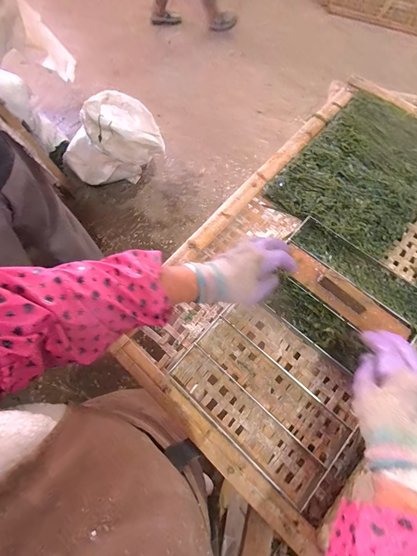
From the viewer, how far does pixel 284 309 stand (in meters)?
0.41

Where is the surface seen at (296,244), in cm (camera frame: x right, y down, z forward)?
(15.2, -5.8, 45.1)

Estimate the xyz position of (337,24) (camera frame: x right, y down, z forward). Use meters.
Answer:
(0.897, -1.765, 1.816)

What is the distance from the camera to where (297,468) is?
0.36 metres

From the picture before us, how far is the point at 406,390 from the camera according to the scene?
259 mm

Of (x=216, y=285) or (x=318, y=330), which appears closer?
(x=216, y=285)

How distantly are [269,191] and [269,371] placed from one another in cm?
32.4

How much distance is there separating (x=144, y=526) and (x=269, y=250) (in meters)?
0.30

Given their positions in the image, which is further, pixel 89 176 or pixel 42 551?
pixel 89 176

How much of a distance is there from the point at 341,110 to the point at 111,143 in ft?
3.05

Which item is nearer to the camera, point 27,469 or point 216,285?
point 27,469

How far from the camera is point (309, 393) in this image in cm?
38.6

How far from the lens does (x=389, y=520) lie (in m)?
0.21

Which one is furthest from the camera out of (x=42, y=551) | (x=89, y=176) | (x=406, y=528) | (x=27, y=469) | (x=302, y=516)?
(x=89, y=176)

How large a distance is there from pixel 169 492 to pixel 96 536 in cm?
7.0

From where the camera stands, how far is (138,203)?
1430 mm

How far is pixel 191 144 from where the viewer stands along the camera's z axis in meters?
1.54

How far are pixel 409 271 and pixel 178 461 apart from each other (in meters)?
0.46

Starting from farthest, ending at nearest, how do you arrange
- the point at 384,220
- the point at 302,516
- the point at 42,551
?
the point at 384,220 > the point at 302,516 > the point at 42,551

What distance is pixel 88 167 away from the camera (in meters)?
1.28

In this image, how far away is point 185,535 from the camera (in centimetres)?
19.1

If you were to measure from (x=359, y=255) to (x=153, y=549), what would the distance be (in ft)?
1.49

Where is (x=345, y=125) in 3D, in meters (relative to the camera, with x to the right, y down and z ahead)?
(0.282, -0.314, 0.535)
